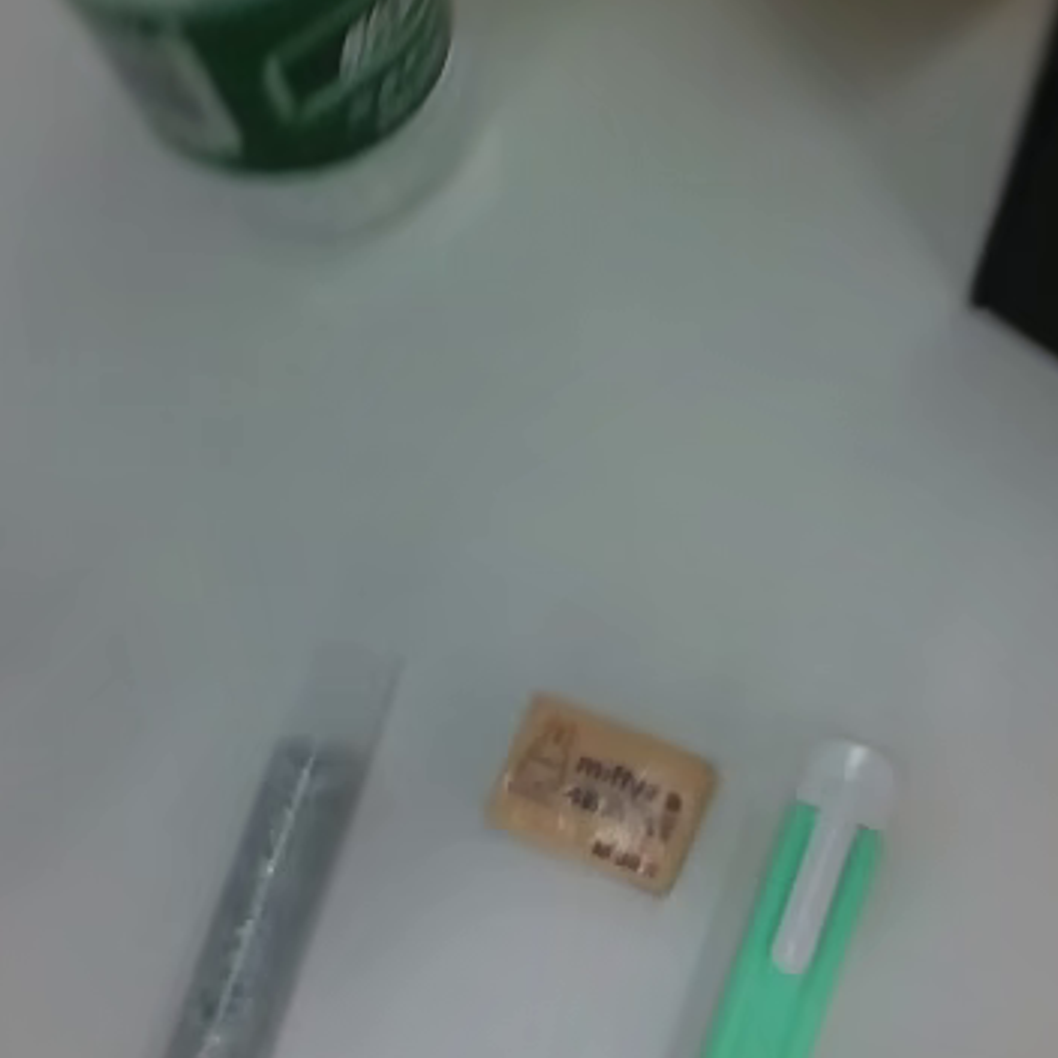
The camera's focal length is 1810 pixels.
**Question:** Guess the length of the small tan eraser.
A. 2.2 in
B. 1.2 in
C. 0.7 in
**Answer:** B. 1.2 in

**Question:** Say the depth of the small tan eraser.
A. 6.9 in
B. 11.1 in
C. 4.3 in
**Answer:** B. 11.1 in

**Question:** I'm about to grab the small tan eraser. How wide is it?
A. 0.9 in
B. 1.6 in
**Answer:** A. 0.9 in

